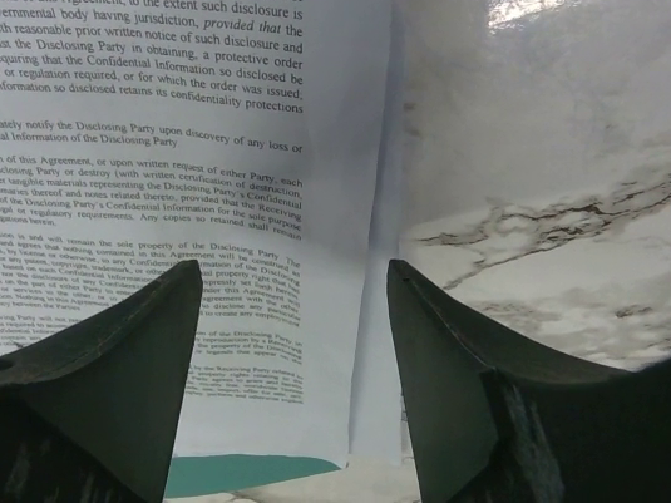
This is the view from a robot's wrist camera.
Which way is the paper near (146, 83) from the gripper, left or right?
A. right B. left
B

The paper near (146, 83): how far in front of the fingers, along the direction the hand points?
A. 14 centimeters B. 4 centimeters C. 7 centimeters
B

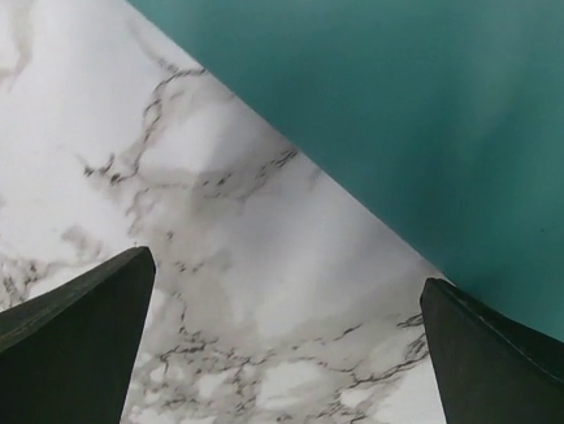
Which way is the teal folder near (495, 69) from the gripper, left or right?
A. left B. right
B

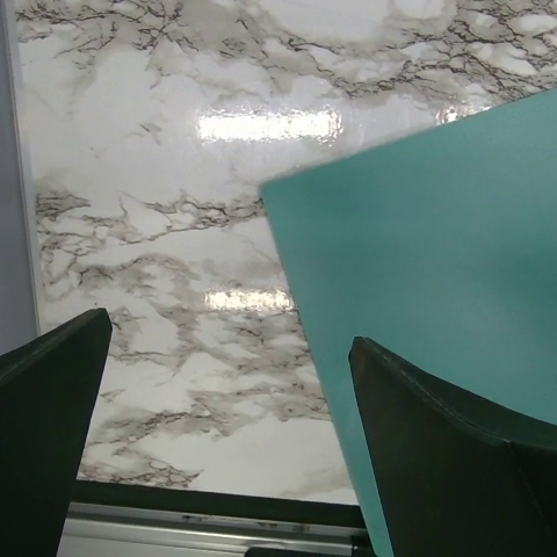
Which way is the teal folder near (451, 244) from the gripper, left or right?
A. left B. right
B

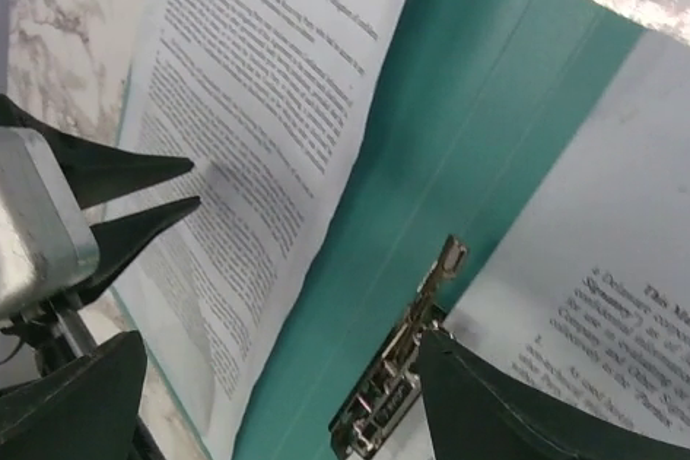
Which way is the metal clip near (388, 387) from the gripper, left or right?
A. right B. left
A

